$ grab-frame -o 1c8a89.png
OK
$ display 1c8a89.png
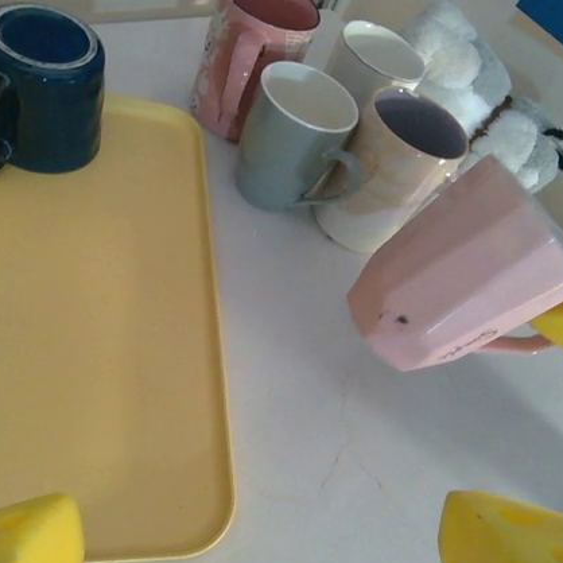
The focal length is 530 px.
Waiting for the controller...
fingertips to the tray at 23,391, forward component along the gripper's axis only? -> I'd say 19.3 centimetres.
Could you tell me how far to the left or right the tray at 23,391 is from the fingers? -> That's 13.8 centimetres to the left.
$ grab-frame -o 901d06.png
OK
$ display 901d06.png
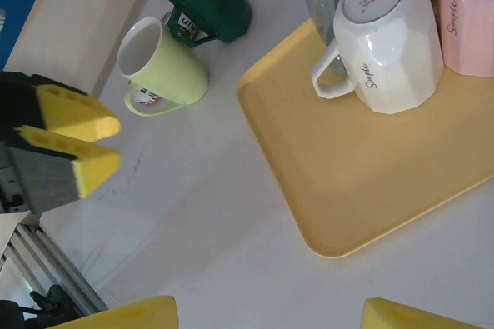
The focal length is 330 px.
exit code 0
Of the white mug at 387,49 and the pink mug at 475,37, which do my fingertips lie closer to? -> Should be the white mug.
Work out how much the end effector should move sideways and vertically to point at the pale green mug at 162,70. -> 13.1 centimetres to the left and 2.9 centimetres up to line up with the pale green mug at 162,70.
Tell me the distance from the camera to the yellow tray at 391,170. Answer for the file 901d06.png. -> 31.4 centimetres, roughly.
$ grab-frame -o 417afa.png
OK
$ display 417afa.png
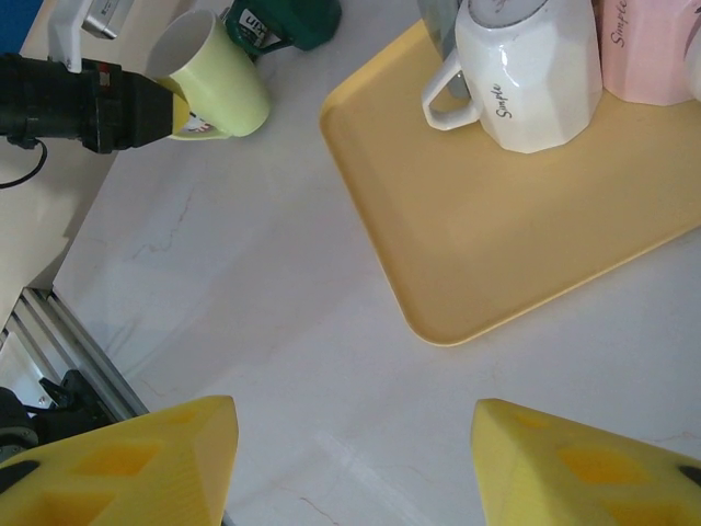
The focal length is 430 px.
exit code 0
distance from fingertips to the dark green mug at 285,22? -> Something like 41.5 centimetres.
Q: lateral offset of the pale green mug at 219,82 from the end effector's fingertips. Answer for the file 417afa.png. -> Roughly 12.2 centimetres to the left.
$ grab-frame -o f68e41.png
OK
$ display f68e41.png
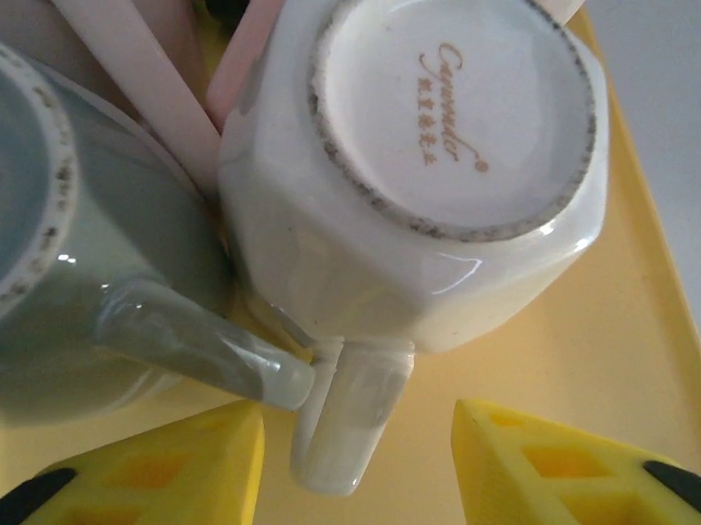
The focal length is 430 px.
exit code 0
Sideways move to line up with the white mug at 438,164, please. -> Close to 1.1 centimetres to the right.
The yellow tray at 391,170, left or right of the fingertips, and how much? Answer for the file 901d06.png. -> Maybe 11.8 centimetres to the right.
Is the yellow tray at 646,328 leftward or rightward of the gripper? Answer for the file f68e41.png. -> Right, I think.
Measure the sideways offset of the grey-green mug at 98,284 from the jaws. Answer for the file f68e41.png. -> Close to 4.1 centimetres to the left.
